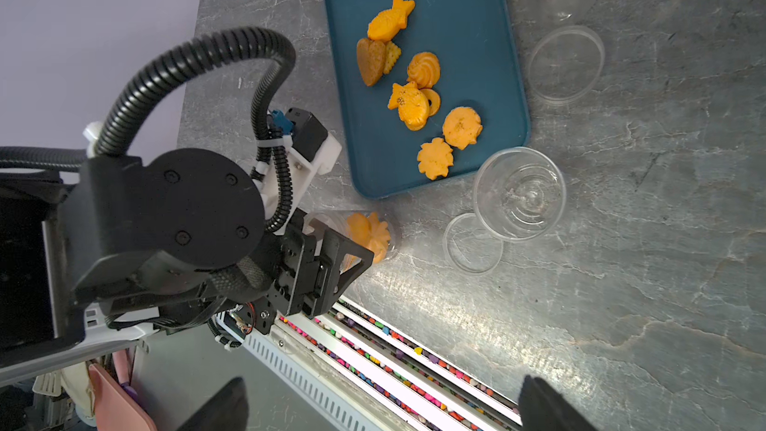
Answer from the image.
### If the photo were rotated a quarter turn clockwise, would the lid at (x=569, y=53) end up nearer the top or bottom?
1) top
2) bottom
2)

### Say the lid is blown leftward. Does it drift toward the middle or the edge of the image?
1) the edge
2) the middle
2)

